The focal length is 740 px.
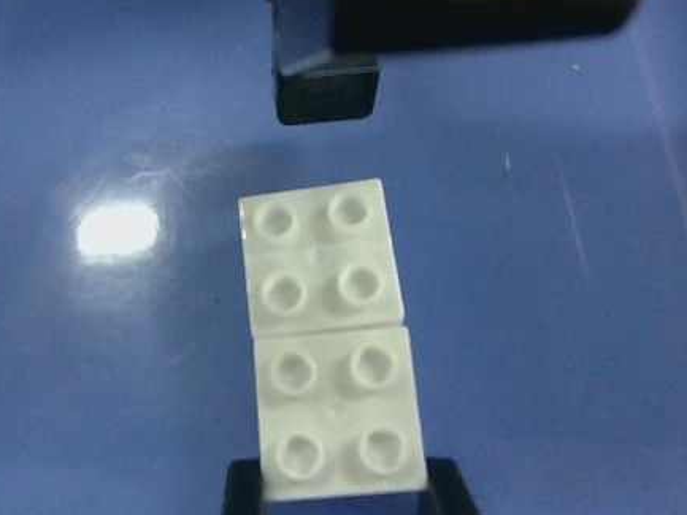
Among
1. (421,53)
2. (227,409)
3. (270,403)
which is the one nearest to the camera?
(421,53)

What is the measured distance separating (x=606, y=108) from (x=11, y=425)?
159 millimetres

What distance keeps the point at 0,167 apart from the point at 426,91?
11.1 cm

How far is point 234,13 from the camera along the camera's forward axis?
0.641ft

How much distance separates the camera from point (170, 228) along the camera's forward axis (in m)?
0.177

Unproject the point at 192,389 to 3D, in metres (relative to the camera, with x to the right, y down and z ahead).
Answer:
(-0.034, 0.030, 0.165)

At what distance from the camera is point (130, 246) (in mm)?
176

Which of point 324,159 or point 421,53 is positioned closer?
point 421,53

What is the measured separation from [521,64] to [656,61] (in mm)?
32

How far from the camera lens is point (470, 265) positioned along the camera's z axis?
0.172 metres

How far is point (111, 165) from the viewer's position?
0.183 metres

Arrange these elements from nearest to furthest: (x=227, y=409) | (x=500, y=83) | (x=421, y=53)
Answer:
(x=421, y=53) → (x=227, y=409) → (x=500, y=83)

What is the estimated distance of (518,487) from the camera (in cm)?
15.7

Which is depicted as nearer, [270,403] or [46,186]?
[270,403]

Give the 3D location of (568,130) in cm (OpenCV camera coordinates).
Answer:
(5.4, -3.1, 18.1)

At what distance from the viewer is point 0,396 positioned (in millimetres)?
166

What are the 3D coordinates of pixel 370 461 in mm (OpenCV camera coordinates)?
(5, 38, 139)

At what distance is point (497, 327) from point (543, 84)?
6.3 cm

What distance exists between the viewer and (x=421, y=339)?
0.167m

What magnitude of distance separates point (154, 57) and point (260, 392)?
0.100 metres

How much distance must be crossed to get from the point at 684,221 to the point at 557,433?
57 millimetres

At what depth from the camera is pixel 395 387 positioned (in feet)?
0.468
